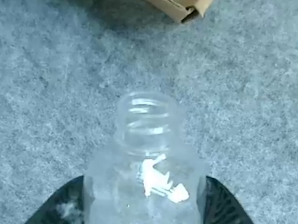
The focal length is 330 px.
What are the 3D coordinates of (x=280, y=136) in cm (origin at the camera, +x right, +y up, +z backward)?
(8.4, -1.5, -20.8)

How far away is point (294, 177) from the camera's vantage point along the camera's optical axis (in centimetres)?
21.2

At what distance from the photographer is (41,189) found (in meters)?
0.20

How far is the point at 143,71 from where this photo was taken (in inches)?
7.80

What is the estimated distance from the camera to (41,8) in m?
0.19

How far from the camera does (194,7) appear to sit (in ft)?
0.52

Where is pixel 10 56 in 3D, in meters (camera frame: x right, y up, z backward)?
(-0.079, 0.032, -0.192)

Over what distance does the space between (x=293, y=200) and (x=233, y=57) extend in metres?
0.10

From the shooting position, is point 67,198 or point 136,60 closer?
point 67,198

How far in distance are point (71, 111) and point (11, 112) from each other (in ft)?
0.11

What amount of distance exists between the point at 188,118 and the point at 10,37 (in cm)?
11.4

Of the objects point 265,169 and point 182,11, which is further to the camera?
point 265,169

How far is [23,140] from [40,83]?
0.04 m

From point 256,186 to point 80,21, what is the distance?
5.89 inches

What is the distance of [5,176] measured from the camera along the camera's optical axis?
200 mm

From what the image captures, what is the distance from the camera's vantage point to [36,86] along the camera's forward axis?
0.640 ft

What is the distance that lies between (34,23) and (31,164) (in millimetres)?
83

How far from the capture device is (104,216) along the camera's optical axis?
4.31 inches

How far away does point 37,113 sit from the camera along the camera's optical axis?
197 mm

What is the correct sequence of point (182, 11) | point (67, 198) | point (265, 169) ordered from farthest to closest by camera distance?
point (265, 169)
point (182, 11)
point (67, 198)

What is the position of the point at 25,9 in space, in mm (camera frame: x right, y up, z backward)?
(-70, 57, -190)

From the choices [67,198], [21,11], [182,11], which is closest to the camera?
[67,198]

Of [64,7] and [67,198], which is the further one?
[64,7]
